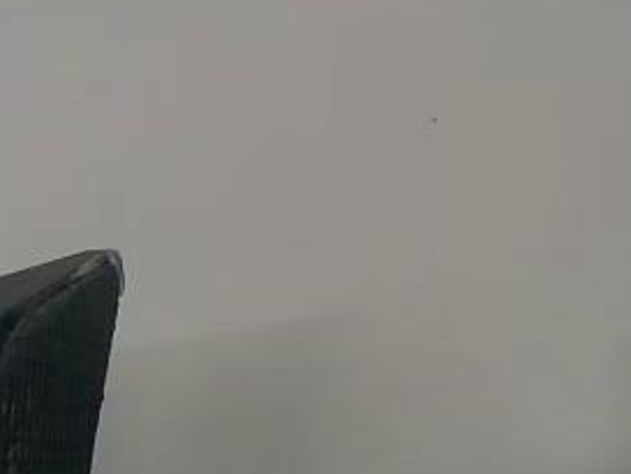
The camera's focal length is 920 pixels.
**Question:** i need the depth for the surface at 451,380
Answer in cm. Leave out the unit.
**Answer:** 12.5

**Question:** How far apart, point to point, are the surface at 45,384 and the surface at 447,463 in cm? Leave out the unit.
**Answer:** 5.8

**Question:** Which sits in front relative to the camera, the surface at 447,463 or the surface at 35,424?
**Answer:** surface at 35,424

